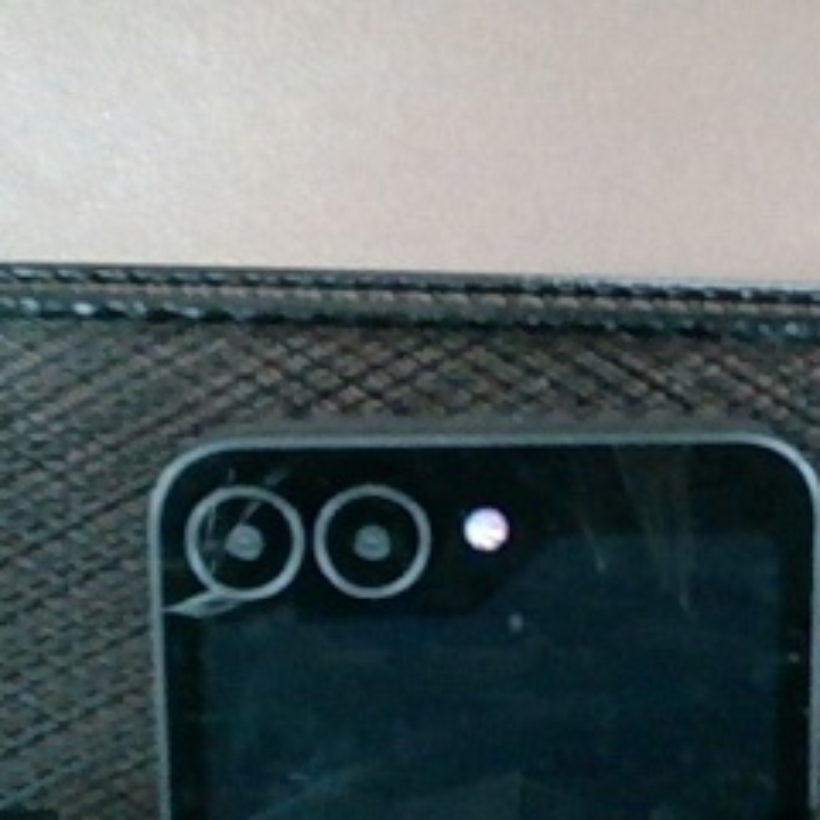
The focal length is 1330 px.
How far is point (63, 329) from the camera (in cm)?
21.5
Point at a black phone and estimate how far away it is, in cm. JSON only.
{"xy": [490, 674], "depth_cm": 14.4}
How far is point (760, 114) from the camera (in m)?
0.22
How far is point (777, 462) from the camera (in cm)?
14.4
